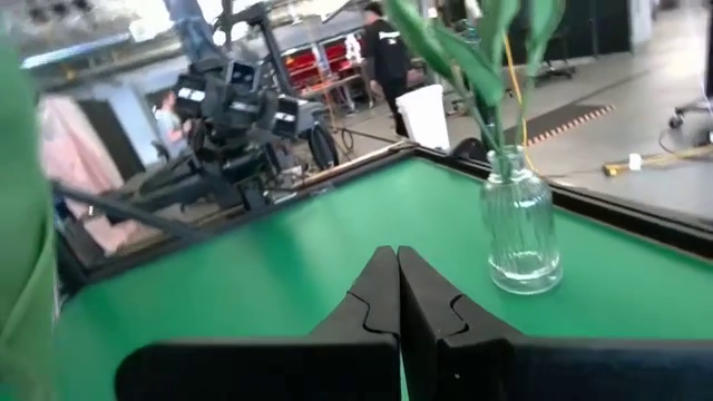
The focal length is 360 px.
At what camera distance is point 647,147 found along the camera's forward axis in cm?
256.4

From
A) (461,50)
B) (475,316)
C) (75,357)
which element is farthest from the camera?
(75,357)

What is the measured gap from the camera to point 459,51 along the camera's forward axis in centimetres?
23.3

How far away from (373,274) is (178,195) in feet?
3.83

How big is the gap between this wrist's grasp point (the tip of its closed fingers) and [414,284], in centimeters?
3.1

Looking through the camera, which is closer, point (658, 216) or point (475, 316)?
point (475, 316)

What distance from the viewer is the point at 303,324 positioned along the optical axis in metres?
0.38

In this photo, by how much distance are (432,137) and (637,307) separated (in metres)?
3.56

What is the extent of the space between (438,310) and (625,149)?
127.30 inches

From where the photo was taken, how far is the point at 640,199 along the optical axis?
2022 mm

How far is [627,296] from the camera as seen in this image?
294 mm

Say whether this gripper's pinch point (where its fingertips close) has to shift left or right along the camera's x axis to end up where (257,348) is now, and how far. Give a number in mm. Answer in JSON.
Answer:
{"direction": "left", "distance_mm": 20}

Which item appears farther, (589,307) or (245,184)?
(245,184)

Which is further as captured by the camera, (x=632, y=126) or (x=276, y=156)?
(x=632, y=126)

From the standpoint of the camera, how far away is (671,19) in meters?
4.70

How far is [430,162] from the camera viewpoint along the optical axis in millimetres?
758

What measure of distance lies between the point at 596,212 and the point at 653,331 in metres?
0.17

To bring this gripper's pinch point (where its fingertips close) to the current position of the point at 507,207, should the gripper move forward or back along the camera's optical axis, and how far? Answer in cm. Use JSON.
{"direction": "forward", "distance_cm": 20.4}

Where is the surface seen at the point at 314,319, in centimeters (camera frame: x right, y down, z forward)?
(-4.9, 12.3, 38.1)

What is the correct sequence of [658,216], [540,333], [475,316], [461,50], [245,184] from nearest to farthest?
[475,316] < [461,50] < [540,333] < [658,216] < [245,184]

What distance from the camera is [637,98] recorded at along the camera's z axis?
11.606 feet

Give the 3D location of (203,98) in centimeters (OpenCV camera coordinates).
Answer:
(-23.7, -15.7, 53.9)

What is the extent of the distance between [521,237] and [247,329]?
299 millimetres

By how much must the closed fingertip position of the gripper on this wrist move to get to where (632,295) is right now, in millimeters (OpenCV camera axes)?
(214, 58, 185)

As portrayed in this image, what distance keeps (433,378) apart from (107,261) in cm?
81.5

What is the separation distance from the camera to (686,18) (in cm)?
461.1

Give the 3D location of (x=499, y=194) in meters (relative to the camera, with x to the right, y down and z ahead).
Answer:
(0.122, -0.007, 0.316)
